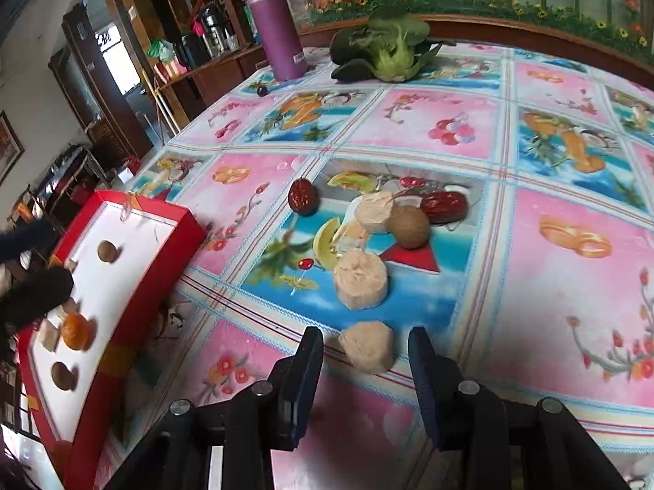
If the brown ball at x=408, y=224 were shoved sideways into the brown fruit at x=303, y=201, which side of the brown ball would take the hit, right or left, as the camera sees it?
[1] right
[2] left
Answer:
2
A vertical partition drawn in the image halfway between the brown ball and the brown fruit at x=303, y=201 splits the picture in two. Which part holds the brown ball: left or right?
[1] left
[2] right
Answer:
2
